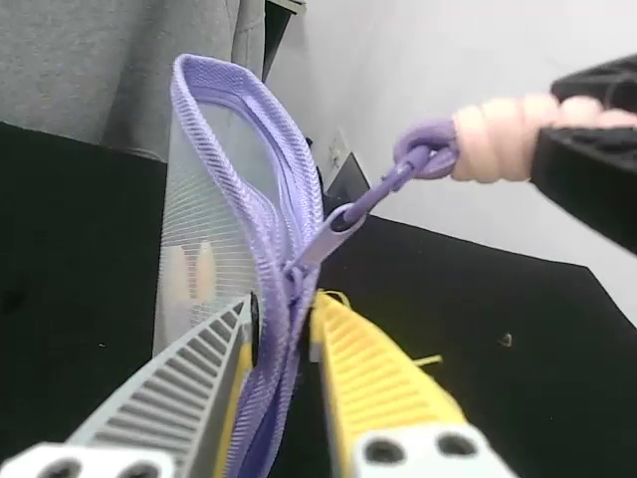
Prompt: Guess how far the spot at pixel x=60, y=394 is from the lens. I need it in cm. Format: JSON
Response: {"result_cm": 26.7}

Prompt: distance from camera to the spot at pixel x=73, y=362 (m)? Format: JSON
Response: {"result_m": 0.284}

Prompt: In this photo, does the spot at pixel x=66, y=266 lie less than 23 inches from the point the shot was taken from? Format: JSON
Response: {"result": true}

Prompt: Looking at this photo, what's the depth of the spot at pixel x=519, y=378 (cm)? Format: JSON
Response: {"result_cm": 45.7}

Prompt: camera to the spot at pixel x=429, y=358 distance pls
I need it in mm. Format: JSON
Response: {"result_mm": 422}

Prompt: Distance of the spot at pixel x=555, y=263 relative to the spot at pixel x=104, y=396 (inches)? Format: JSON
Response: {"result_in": 24.6}

